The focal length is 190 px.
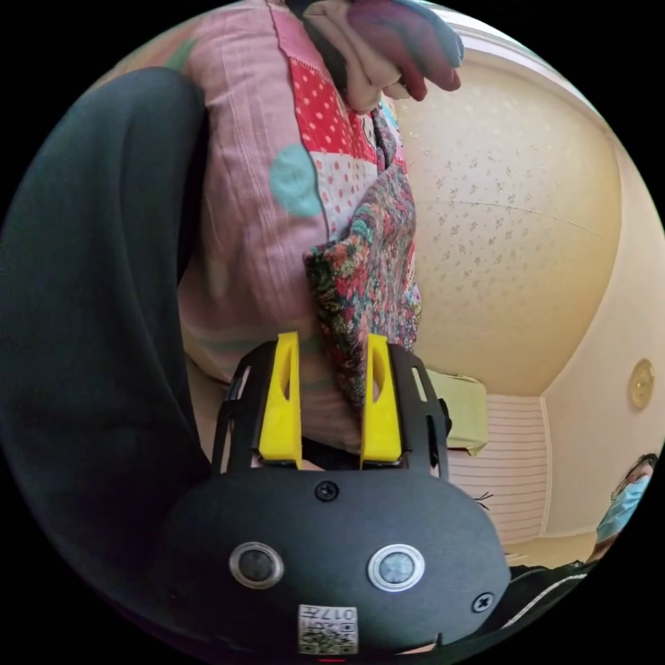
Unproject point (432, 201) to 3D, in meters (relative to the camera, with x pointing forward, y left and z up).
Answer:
(1.384, -0.874, 1.246)

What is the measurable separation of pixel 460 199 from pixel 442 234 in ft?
1.283

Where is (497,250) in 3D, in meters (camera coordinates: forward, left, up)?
(1.401, -1.579, 0.873)

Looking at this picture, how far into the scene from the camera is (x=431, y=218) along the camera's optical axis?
58.86 inches

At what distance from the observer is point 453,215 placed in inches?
54.52

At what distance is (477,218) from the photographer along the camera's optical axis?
51.33 inches

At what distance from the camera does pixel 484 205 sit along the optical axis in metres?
1.191

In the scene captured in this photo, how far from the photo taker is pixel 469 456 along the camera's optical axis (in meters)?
2.220

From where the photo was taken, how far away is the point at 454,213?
136.9cm

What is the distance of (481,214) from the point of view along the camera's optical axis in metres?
1.262

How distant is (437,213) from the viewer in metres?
1.439

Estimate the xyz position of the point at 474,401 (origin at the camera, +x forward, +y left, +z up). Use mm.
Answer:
(2423, -2069, -915)

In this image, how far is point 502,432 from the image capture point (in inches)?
88.52
